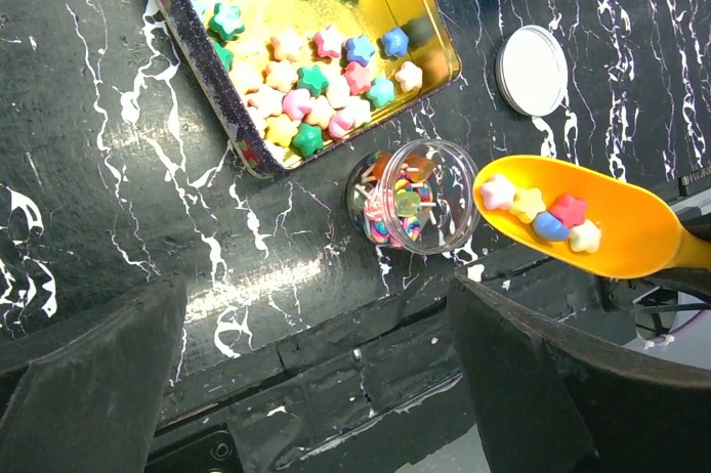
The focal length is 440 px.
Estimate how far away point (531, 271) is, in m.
0.442
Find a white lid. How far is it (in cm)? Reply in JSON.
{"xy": [530, 63], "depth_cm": 42.6}
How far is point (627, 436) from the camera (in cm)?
6.3
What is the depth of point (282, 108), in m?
0.317
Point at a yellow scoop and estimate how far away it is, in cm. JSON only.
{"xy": [647, 245], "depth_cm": 26.8}
